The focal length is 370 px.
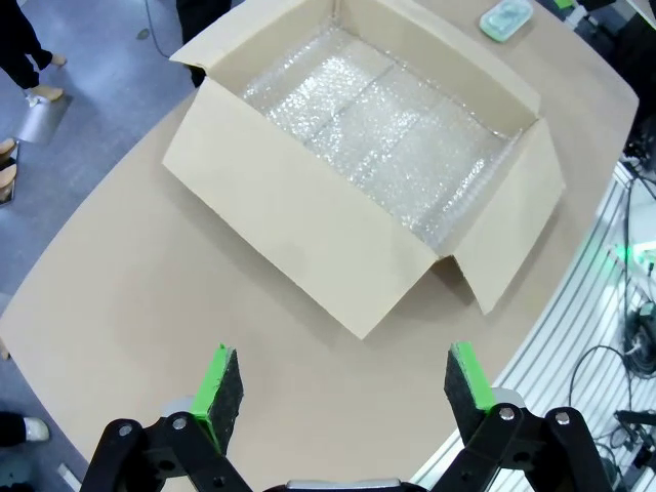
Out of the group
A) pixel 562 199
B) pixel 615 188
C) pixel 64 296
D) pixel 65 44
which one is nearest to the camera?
pixel 64 296

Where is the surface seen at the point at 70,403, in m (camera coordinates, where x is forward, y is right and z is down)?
(0.405, -0.364, 0.214)

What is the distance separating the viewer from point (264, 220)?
418mm

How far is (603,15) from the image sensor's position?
1799mm

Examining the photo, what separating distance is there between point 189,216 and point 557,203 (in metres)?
0.54

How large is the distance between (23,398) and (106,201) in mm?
1492

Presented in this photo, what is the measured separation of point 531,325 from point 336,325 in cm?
27.6

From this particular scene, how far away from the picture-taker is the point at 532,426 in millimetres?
94

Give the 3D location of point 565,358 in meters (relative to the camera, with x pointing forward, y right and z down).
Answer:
(0.595, 0.458, 0.205)

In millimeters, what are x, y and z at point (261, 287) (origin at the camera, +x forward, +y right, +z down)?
(455, -82, 44)

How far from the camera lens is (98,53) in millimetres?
1533

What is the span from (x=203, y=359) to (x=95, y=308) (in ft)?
0.56

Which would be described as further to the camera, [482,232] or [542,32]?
[542,32]

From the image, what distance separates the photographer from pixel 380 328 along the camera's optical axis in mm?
452

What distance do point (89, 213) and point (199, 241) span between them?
0.18 metres

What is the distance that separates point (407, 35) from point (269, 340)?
0.46 m

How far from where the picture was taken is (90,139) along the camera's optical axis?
142.6 cm

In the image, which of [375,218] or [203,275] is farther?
[203,275]

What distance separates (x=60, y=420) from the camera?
39.7 cm

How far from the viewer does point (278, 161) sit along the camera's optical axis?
39.6cm

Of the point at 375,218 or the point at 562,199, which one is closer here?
the point at 375,218

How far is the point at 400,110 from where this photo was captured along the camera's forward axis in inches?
19.81

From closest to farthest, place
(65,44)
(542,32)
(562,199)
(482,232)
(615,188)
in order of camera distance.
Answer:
(482,232) → (562,199) → (542,32) → (615,188) → (65,44)
